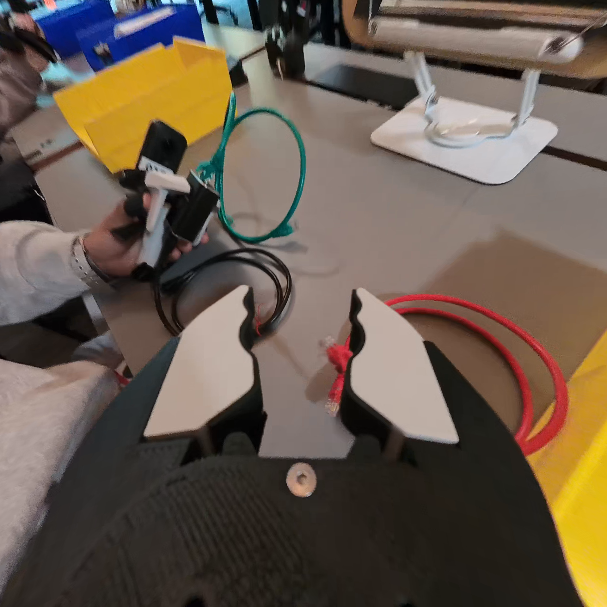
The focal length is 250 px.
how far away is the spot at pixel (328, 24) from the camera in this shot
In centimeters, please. 205.5
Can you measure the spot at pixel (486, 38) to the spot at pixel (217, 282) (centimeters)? 37.2
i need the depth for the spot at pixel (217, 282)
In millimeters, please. 331
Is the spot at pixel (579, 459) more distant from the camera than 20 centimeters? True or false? False
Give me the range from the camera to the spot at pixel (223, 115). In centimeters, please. 53.1
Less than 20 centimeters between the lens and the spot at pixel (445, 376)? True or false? True
